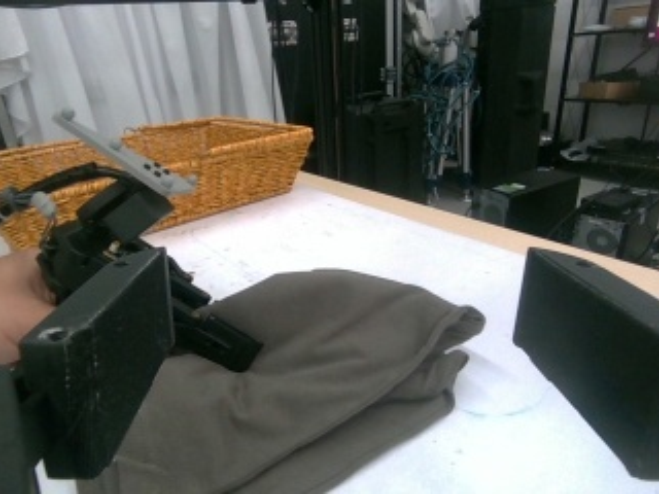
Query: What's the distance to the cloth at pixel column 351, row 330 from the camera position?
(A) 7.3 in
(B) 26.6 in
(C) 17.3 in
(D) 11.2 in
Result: D
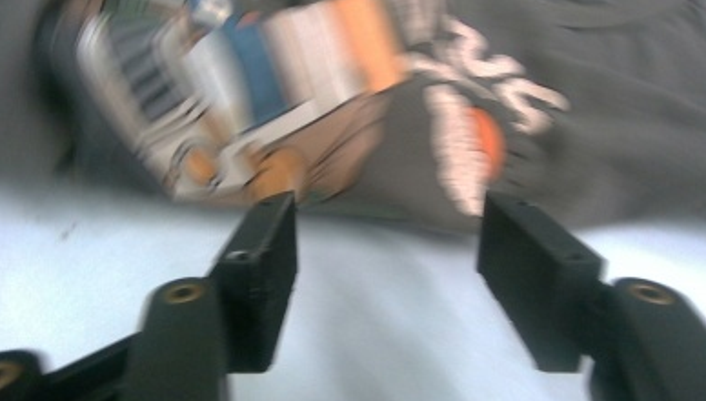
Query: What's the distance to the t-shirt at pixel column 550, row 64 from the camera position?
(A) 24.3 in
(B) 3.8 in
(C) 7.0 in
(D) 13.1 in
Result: C
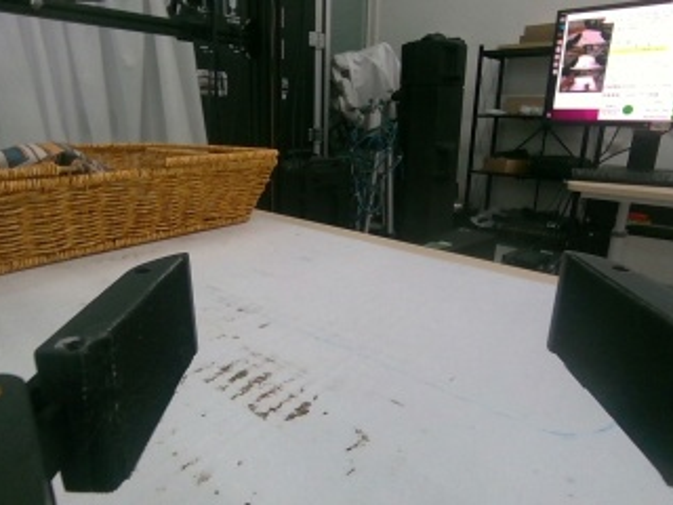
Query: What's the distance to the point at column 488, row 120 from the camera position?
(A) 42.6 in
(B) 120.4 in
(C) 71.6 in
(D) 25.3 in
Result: B
